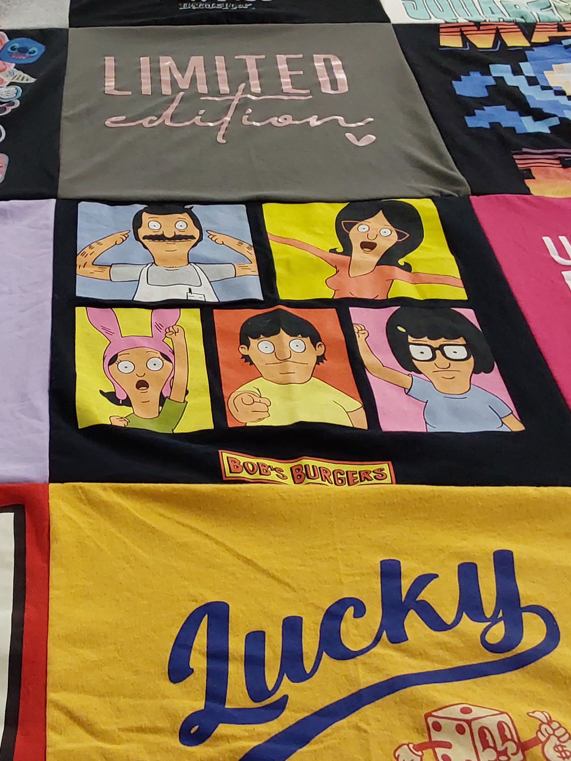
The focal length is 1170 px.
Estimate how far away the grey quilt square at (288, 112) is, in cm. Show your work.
Edges: (59, 172), (462, 175)
True size ≈ 41.1 cm
Size in the image = √((462 - 59)² + (175 - 172)²) = 403 px
Depth = focal length × true size / size in the image = 1170 × 41.1 / 403 = 119.3 cm
